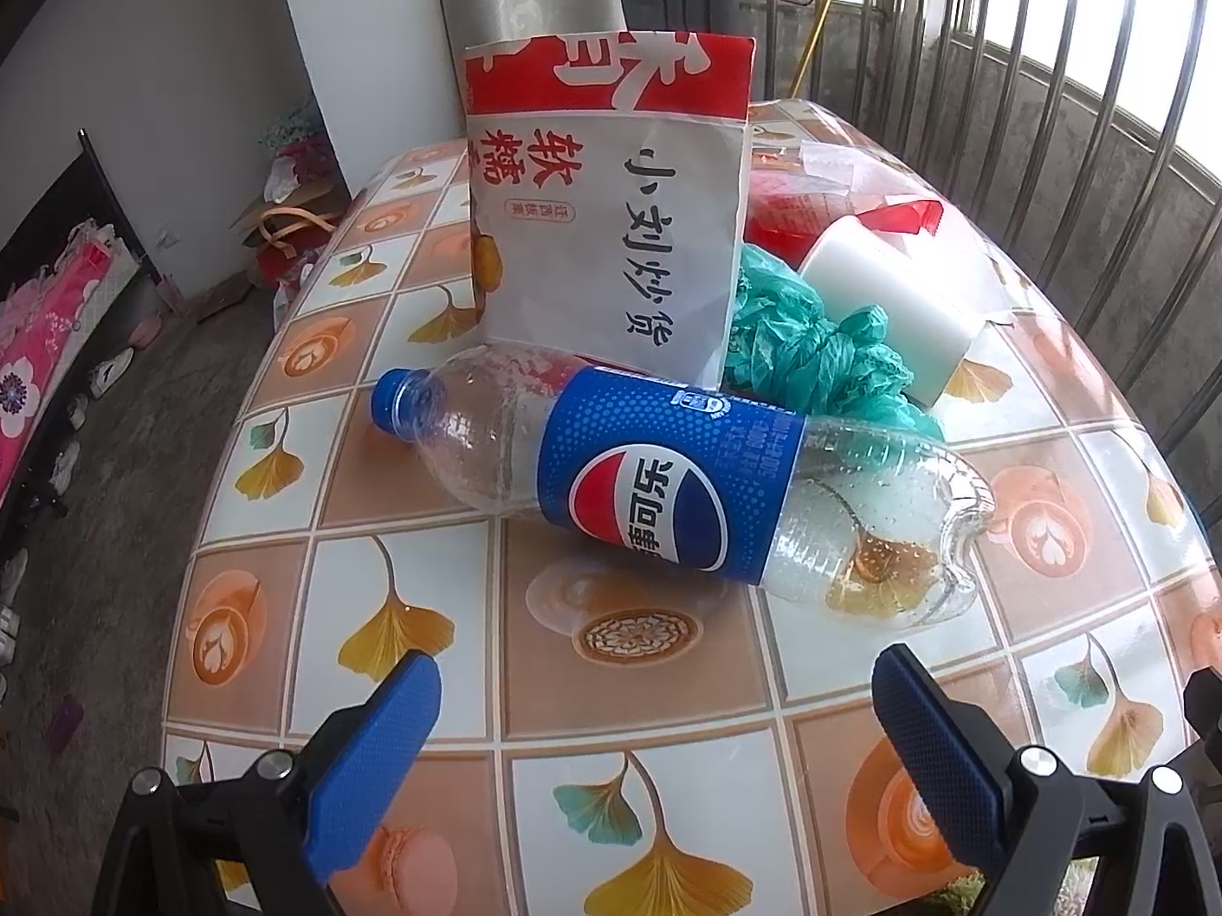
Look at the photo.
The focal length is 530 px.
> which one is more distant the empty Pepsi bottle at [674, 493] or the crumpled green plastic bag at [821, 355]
It's the crumpled green plastic bag.
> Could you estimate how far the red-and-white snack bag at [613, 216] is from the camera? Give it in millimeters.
I'd estimate 174 millimeters.
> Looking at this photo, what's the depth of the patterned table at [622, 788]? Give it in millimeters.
Somewhere near 160 millimeters.
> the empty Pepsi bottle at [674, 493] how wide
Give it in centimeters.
That'd be about 5.6 centimeters.
